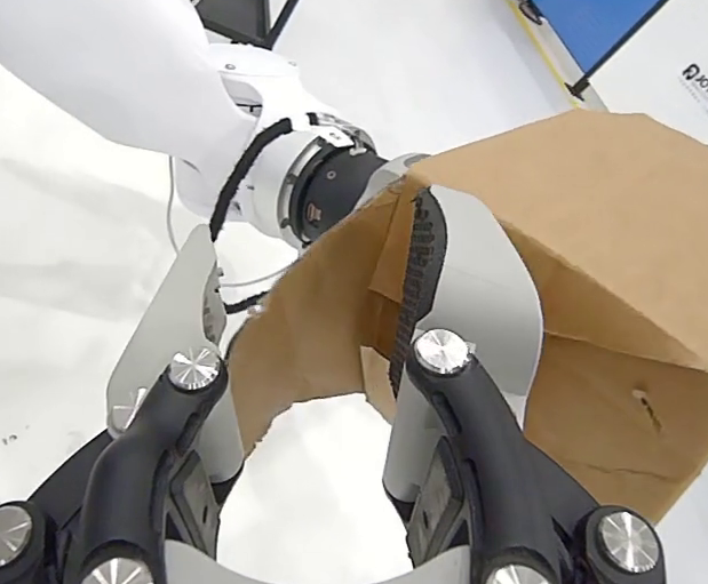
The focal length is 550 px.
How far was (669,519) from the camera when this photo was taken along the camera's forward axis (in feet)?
5.46

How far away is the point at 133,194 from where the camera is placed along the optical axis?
16.96 inches

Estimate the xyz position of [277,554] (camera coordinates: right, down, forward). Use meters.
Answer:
(-0.051, 0.160, 0.353)

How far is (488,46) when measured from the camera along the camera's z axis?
2.93 metres

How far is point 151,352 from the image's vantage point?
0.09 m

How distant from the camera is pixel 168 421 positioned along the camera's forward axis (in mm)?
80

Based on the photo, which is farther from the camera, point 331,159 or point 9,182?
point 9,182

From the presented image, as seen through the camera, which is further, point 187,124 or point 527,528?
point 187,124

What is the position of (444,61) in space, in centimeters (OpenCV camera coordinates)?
(38.3, -106.0, 249.1)

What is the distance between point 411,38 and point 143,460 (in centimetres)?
265.8

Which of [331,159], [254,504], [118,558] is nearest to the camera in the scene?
[118,558]

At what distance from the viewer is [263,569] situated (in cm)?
34.4

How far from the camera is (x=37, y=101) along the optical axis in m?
0.43

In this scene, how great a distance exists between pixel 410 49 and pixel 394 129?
26.48 inches

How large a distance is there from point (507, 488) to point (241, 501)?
31.7cm

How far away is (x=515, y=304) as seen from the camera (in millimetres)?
98

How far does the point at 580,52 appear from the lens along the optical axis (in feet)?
10.26

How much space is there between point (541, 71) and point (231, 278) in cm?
323.8

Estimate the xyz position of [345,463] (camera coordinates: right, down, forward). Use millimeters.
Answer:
(-12, 123, 411)

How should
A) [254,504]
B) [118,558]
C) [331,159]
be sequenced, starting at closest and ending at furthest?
[118,558], [331,159], [254,504]

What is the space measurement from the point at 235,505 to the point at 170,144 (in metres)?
0.22

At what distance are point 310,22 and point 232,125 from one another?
1.98 m
